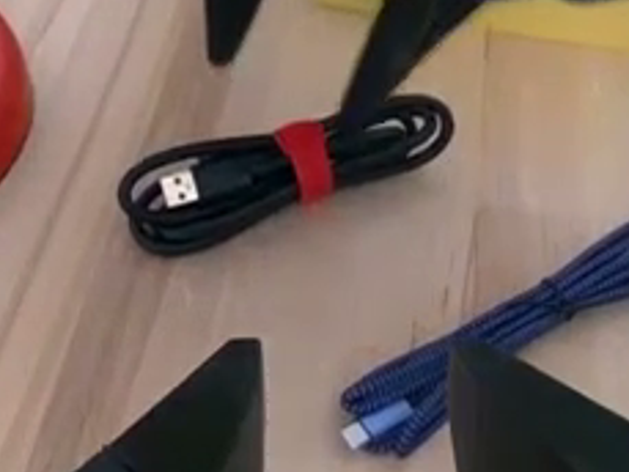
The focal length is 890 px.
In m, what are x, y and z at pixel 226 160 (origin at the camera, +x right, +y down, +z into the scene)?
(-0.033, -0.028, 0.334)

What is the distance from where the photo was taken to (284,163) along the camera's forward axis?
1.100 ft

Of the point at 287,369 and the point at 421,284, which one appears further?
the point at 421,284

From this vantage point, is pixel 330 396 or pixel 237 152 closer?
pixel 330 396

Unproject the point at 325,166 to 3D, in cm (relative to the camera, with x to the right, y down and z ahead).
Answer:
(0.4, -2.7, 33.8)

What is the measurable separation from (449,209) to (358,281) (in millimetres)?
52

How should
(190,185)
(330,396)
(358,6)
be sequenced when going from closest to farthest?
(330,396) → (190,185) → (358,6)

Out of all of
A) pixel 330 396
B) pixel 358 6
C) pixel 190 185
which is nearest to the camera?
pixel 330 396

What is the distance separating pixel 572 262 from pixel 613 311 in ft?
0.080

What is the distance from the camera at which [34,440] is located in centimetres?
28.7

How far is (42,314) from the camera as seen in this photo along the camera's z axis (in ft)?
1.034

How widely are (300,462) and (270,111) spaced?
159 millimetres

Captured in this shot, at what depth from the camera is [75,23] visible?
0.407 meters

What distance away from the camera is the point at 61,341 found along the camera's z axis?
309mm

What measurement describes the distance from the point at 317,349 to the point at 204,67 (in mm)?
150

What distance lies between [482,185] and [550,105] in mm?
61

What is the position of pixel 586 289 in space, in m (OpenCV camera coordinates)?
(0.098, 0.019, 0.326)

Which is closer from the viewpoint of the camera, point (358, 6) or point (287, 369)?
point (287, 369)

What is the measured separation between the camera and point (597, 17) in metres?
0.410

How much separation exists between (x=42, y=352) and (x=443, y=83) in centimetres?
21.1

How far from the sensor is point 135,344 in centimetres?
31.1

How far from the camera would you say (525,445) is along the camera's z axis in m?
0.081

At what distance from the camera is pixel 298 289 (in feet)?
1.083
